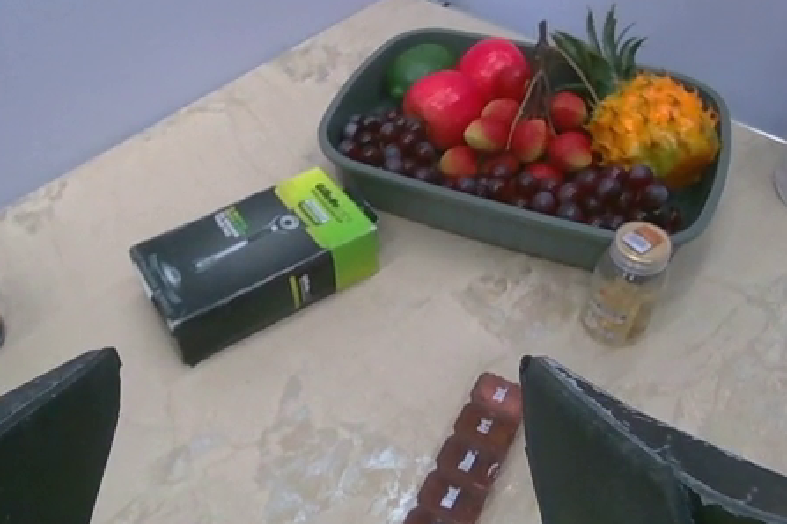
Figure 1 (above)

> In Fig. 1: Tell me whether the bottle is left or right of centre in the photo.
Right.
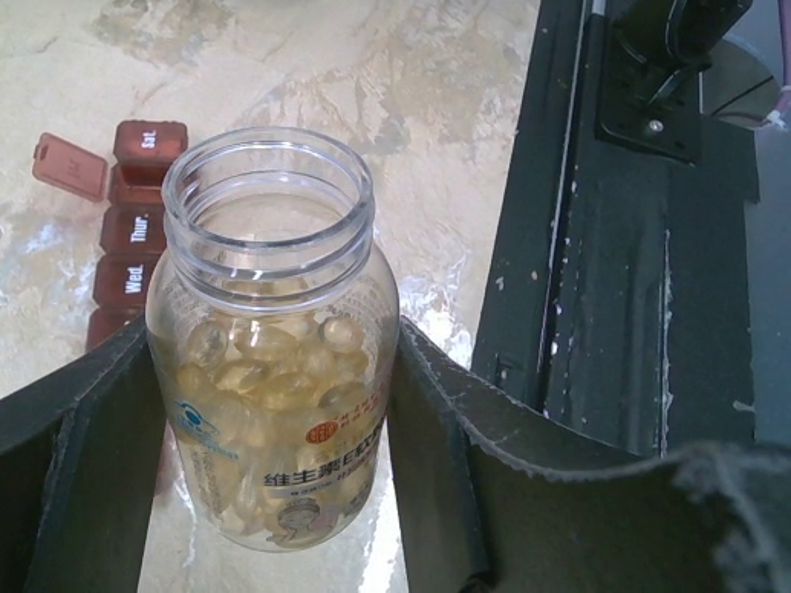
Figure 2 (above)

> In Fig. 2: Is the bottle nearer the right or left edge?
Left.
